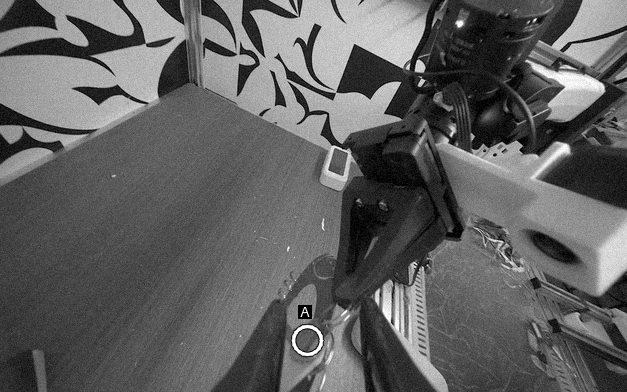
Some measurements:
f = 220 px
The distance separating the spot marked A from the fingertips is 3.7 centimetres.
